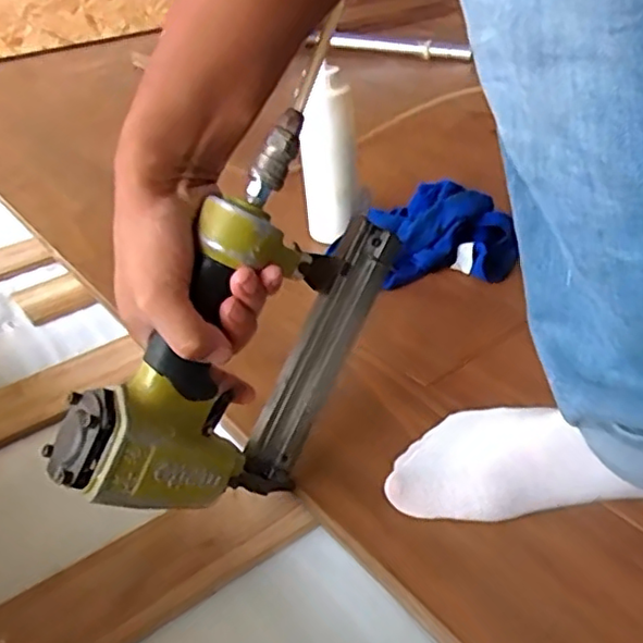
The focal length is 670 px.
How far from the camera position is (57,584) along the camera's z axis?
466mm

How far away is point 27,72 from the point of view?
166.6 centimetres

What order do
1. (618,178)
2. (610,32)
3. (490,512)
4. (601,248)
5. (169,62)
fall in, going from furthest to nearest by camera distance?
(490,512)
(169,62)
(601,248)
(618,178)
(610,32)

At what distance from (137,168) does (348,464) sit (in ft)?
0.854

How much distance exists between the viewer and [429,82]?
4.733 ft

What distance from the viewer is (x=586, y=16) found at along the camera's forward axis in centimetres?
25.5

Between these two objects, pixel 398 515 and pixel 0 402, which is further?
pixel 0 402

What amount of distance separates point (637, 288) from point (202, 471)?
0.275 m

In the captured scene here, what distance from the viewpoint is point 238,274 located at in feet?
1.321

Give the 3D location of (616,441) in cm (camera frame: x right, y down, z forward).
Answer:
(18.3, 7.4, 40.4)

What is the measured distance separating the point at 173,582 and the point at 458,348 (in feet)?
1.075

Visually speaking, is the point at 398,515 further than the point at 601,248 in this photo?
Yes

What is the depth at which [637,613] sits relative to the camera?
38.4cm

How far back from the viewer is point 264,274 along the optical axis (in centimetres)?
41.4

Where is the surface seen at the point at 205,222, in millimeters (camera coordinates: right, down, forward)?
(-69, -59, 411)

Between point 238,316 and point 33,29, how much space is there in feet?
5.233

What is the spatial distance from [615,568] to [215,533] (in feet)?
0.913

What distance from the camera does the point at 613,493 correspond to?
434 mm

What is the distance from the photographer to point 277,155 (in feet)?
1.368

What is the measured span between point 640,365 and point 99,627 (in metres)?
0.376

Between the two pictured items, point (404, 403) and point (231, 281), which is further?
point (404, 403)

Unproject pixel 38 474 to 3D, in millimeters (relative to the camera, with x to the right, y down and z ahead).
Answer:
(-236, 129, 568)

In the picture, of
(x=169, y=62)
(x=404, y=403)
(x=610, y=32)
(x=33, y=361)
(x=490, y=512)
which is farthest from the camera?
(x=33, y=361)
